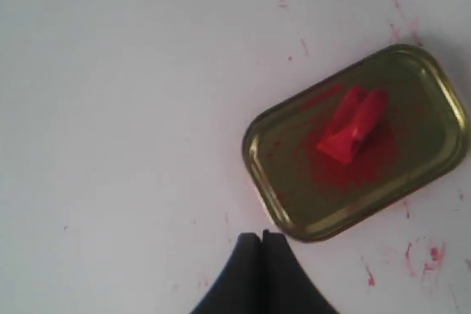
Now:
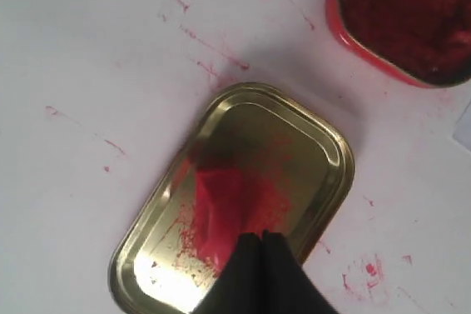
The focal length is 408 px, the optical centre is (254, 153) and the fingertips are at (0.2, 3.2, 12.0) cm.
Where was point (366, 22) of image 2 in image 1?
out of view
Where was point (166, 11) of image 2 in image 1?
out of view
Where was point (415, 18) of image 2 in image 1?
out of view
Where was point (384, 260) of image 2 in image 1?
[449, 252]
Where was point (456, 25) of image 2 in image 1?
out of view
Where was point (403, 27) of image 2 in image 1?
out of view
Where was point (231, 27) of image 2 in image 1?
[425, 15]
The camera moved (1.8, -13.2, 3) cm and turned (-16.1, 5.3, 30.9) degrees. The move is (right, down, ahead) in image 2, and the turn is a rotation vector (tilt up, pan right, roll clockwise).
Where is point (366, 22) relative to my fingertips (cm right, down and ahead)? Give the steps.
Match in image 1: out of view, so can't triangulate
Depth ≈ 19.2 cm
Right of the camera = (x − centre x) × depth ÷ focal length = (366 − 254) × 19.2 ÷ 408 = 5.3 cm
Down from the camera = (y − centre y) × depth ÷ focal length = (22 − 153) × 19.2 ÷ 408 = -6.2 cm
Offset = (right, down, depth) − fingertips = (5.3, -6.2, 19.2) − (0.2, 3.2, 12.0) = (5.1, -9.4, 7.2) cm
Is that point where the fingertips would close? no
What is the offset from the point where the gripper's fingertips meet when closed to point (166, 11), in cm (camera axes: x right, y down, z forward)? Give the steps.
Match in image 1: out of view, so can't triangulate
Depth ≈ 19.6 cm
Right of the camera = (x − centre x) × depth ÷ focal length = (166 − 254) × 19.6 ÷ 408 = -4.2 cm
Down from the camera = (y − centre y) × depth ÷ focal length = (11 − 153) × 19.6 ÷ 408 = -6.8 cm
Offset = (right, down, depth) − fingertips = (-4.2, -6.8, 19.6) − (0.2, 3.2, 12.0) = (-4.4, -10.0, 7.6) cm
Is that point where the fingertips would close? no
